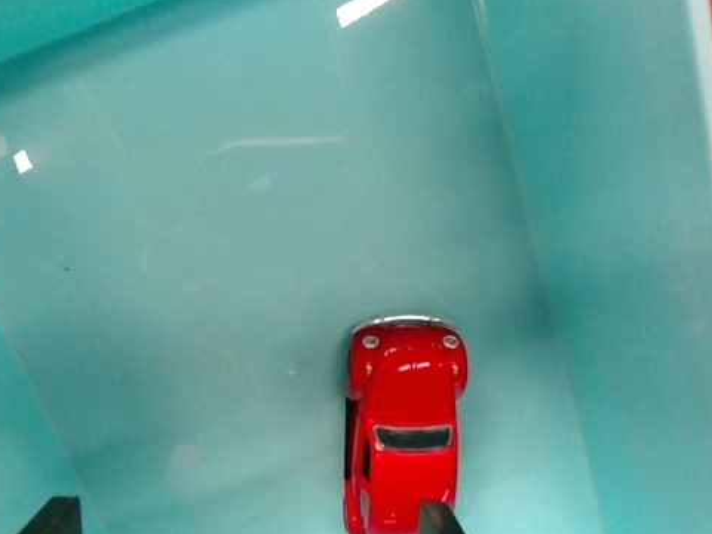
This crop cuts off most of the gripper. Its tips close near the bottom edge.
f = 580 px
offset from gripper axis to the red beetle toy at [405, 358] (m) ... 0.055 to the right, then 0.032 up
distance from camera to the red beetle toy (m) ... 0.222
